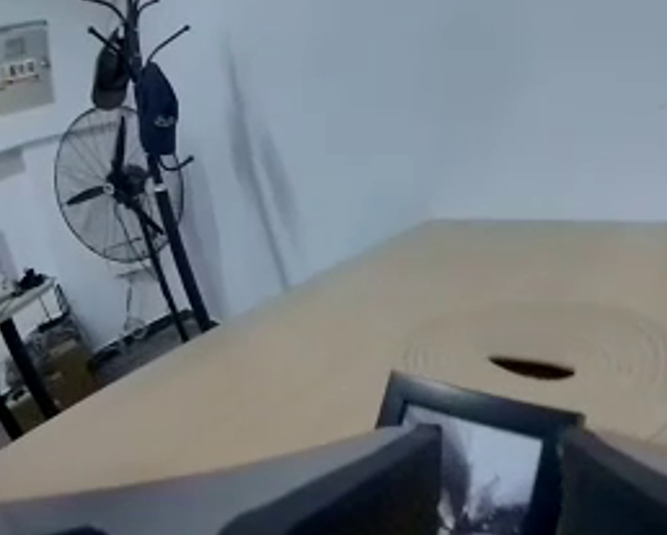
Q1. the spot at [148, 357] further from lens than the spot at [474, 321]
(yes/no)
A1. Yes.

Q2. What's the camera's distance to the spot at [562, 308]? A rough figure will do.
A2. ~10 in.

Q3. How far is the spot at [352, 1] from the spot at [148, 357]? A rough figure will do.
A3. ~96 in.

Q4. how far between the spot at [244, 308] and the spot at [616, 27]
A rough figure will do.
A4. ~83 in.

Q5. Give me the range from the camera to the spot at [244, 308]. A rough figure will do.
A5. ~89 in.

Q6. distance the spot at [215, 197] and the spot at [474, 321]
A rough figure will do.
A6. ~74 in.

